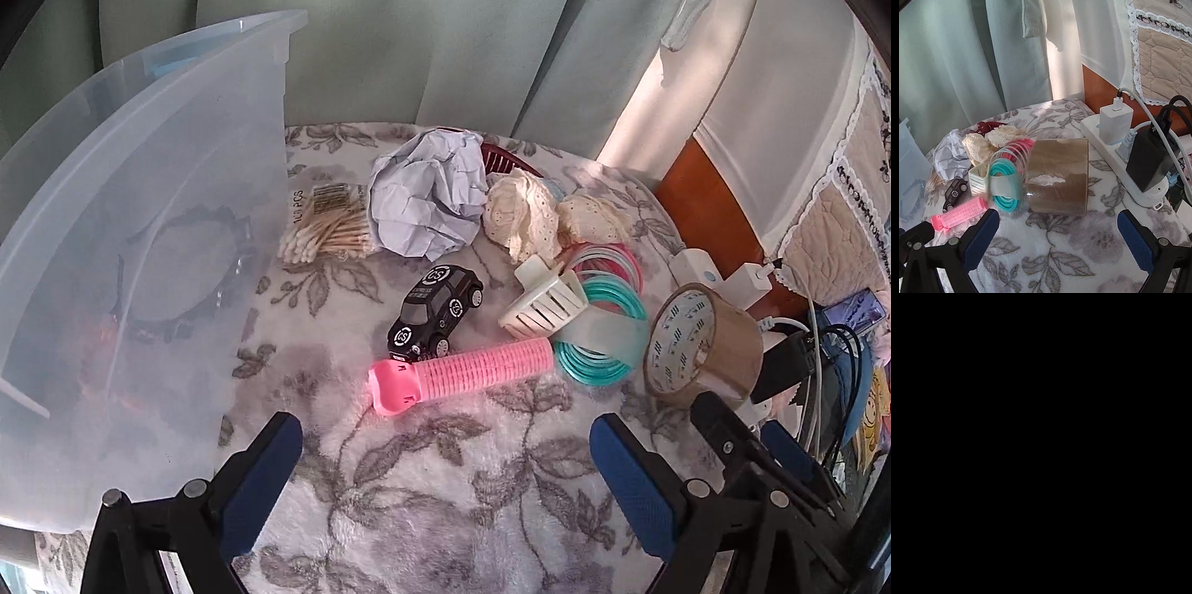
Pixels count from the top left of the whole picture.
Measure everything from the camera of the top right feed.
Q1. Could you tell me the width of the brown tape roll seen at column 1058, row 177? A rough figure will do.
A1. It's about 0.06 m across.

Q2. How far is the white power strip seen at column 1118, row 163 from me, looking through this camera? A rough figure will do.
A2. That's 0.19 m.

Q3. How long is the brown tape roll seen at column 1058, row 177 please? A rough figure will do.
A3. Maybe 0.08 m.

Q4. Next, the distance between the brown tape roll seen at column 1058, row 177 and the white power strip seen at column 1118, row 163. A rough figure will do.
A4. It's about 0.10 m.

